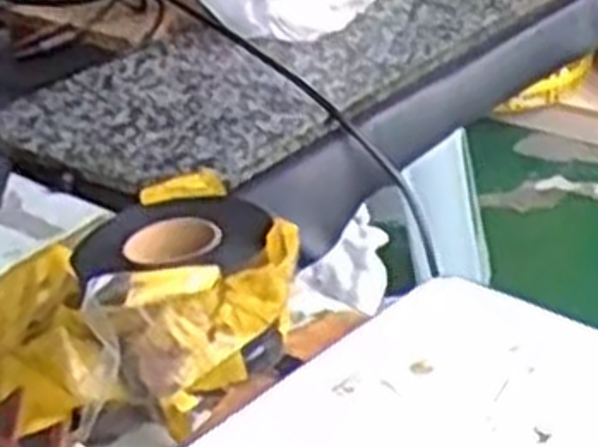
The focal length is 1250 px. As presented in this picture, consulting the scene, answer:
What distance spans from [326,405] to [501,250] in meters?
1.859

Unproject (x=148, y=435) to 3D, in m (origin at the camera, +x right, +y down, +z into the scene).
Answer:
(-0.082, 0.116, 0.696)

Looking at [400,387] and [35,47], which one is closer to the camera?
[400,387]

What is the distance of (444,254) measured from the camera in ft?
5.560

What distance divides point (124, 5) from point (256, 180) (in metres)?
0.408

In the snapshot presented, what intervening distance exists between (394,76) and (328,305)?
323 mm

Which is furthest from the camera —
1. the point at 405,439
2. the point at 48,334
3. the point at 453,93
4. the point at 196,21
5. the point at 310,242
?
the point at 196,21

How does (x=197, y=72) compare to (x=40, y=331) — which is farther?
(x=197, y=72)

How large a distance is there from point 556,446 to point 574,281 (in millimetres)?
1725

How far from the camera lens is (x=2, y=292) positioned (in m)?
0.750

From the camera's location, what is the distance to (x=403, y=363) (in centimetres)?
69.1

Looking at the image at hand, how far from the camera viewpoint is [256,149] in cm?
97.6

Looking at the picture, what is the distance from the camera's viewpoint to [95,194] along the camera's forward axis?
100.7 centimetres

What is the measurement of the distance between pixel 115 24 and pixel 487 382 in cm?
74.2

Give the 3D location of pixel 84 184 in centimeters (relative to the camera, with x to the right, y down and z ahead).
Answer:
(-16.4, -3.0, 100.0)

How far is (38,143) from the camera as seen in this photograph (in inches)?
41.51

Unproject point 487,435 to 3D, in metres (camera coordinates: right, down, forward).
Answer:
(0.095, 0.107, 0.624)

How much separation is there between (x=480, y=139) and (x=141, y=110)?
5.270ft

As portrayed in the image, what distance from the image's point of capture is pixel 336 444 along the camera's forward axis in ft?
2.091

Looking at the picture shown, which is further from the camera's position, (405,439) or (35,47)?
(35,47)

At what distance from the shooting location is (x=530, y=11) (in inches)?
46.10

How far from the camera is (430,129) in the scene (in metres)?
1.065

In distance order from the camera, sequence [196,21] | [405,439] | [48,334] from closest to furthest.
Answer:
[405,439] < [48,334] < [196,21]
